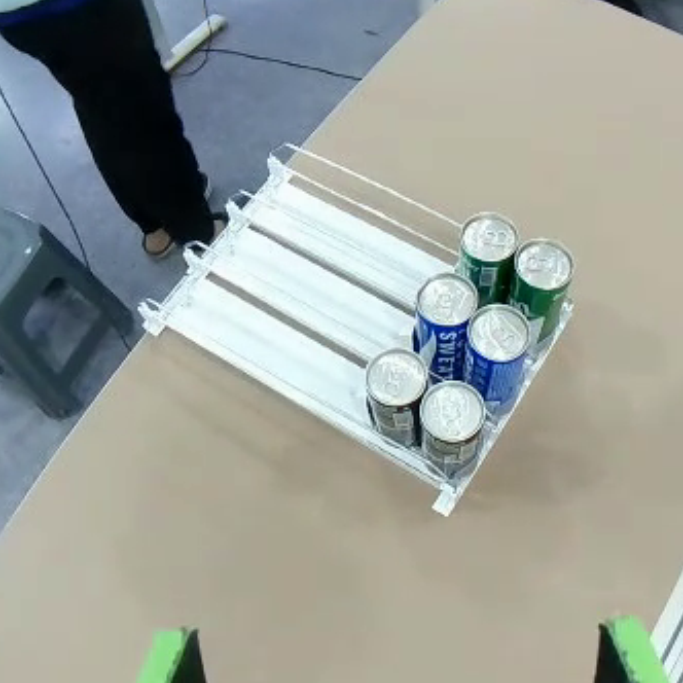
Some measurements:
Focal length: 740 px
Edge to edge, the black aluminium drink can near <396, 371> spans 4.3 cm.
